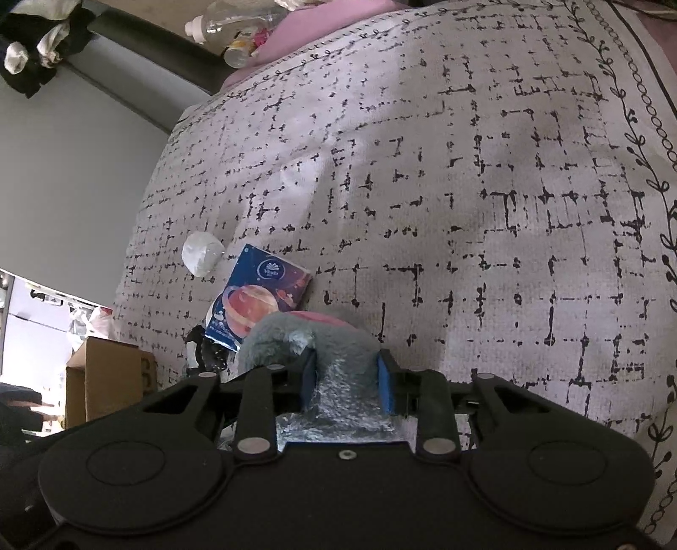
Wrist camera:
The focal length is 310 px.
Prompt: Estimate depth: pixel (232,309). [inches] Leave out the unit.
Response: 8.0

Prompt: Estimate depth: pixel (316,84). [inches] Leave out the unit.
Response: 12.1

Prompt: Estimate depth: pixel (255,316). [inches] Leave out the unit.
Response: 8.0

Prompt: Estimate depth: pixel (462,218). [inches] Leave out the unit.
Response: 6.9

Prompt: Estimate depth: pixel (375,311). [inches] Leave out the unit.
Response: 7.4

